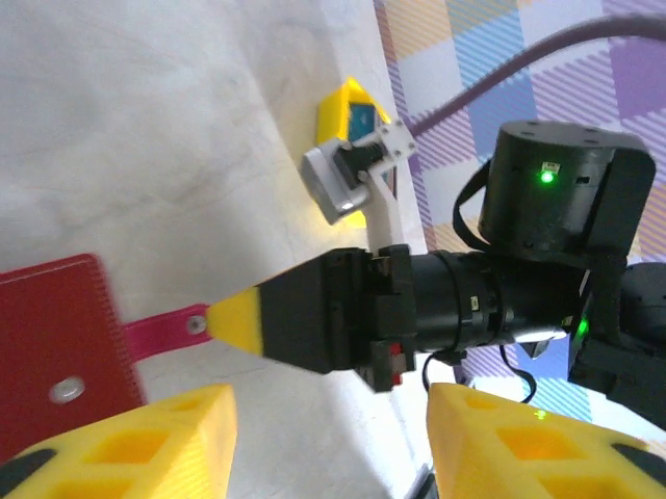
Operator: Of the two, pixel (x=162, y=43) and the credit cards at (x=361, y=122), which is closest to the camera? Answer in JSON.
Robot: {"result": "pixel (x=162, y=43)"}
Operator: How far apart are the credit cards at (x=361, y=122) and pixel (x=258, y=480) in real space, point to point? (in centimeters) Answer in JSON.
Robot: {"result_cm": 31.4}
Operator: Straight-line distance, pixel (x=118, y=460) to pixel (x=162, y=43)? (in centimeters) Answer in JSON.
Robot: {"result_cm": 27.1}
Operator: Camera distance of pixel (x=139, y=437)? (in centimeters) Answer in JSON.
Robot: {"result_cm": 7.0}
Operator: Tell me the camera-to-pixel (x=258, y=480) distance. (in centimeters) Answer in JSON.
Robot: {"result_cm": 28.2}
